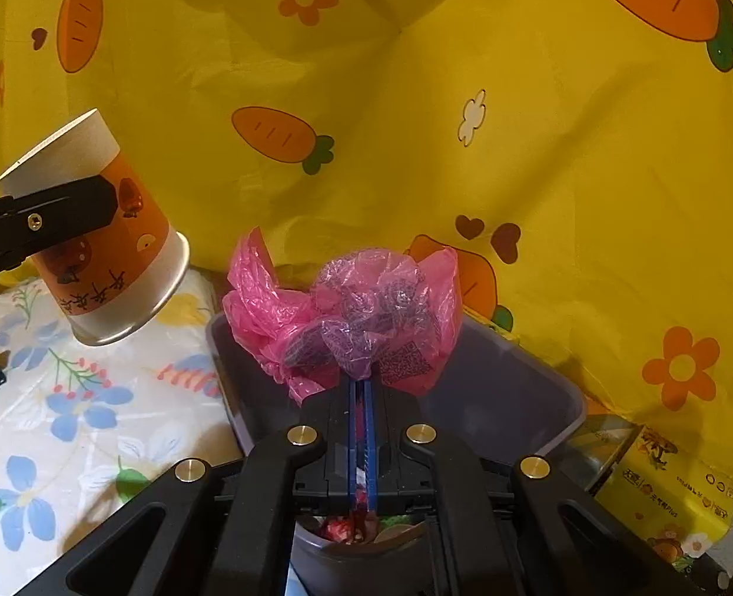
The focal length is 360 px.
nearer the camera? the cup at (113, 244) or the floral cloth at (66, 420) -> the cup
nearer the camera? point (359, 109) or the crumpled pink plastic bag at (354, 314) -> the crumpled pink plastic bag at (354, 314)
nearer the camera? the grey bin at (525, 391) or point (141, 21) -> the grey bin at (525, 391)
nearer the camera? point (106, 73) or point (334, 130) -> point (106, 73)
